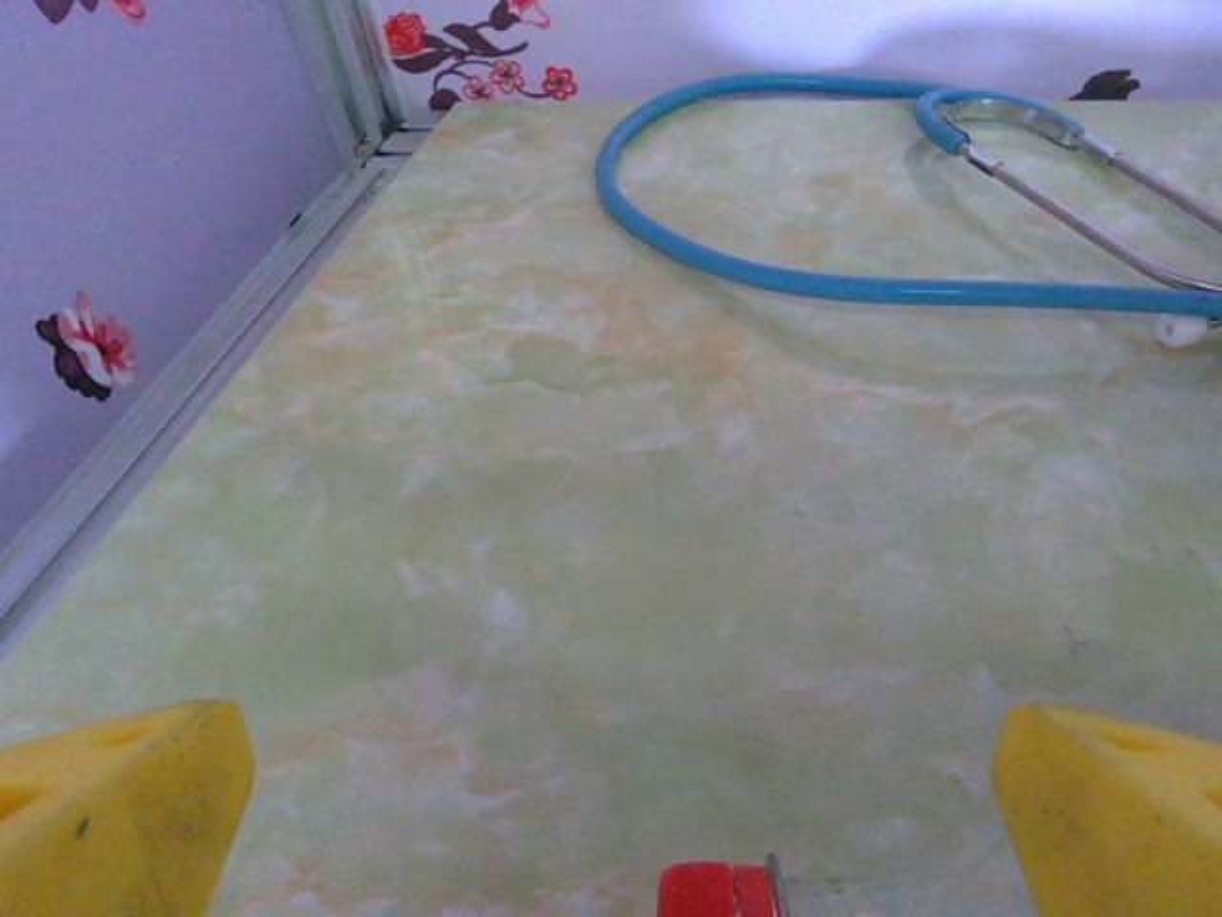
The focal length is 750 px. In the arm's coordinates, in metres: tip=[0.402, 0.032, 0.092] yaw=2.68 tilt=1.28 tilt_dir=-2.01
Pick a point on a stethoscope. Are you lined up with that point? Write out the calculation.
Stethoscope: pixel (1186, 306)
Spot straight below the gripper: (650, 872)
Offset right in the image ≈ 0.169 m
Offset up in the image ≈ 0.151 m
Image right, in the arm's axes = (cos(yaw), sin(yaw)) = (cos(2.68), sin(2.68)) = (-0.895, 0.445)
Image up, in the arm's axes = (-sin(yaw), cos(yaw)) = (-0.445, -0.895)
Move = offset right × image right + offset up × image up = 0.169 × (-0.895, 0.445) + 0.151 × (-0.445, -0.895) = (-0.218, -0.060) m
Target = tip + move = (0.402, 0.032) + (-0.218, -0.060) = (0.184, -0.028) m
Length of the move = √((-0.218)² + (-0.060)²) = 0.226 m
Lined up (within 0.02 m)? 0.226 ≥ 0.02, so no
